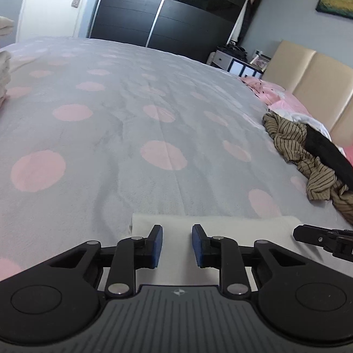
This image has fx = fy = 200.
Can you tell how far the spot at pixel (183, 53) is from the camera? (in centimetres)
~214.9 cm
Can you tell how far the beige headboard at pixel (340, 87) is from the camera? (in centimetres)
~86.6 cm
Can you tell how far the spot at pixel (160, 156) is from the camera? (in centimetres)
~31.4 cm
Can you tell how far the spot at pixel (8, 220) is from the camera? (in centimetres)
~15.0 cm
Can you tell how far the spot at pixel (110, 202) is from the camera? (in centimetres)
~21.6 cm
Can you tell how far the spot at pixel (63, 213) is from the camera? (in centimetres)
~18.3 cm
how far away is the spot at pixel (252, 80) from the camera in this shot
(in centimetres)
~128.4 cm
